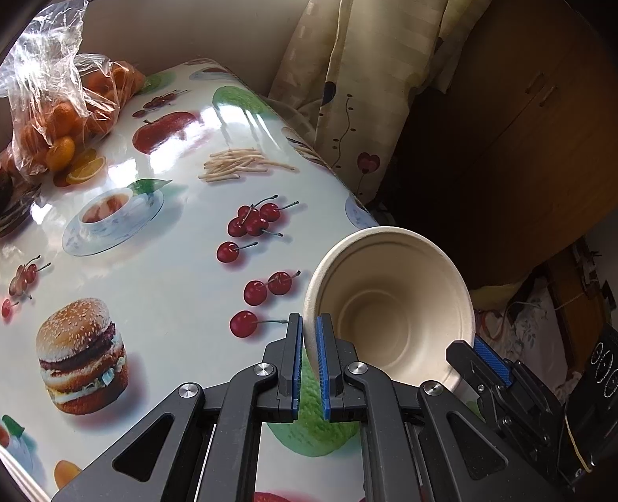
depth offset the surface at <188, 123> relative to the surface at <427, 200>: -0.549 m
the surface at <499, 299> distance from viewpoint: 0.660 m
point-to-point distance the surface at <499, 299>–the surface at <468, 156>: 0.504 m
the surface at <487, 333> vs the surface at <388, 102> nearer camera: the surface at <388, 102>
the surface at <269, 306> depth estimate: 0.174 m
